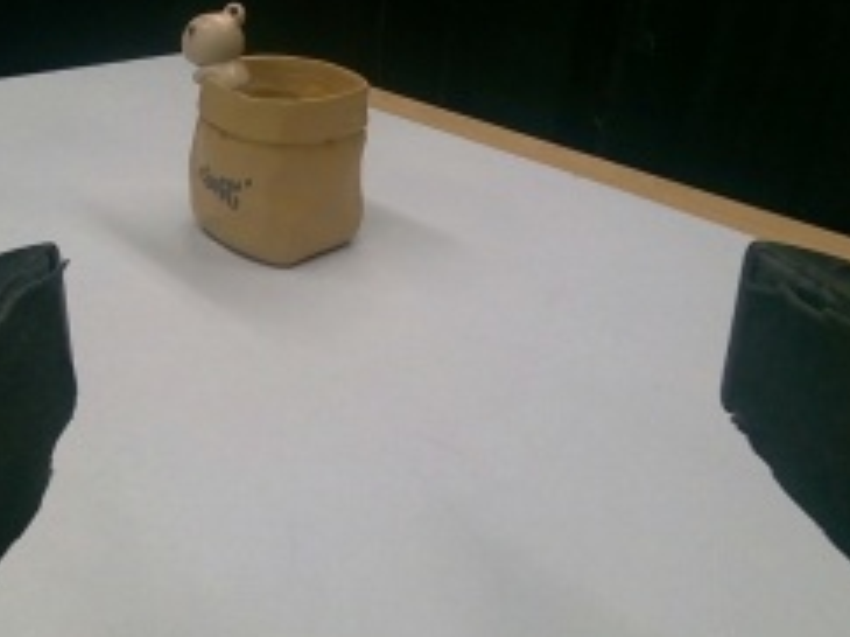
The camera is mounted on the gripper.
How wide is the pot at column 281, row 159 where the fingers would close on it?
about 3.1 in
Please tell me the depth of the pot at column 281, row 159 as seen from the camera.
about 12.5 in
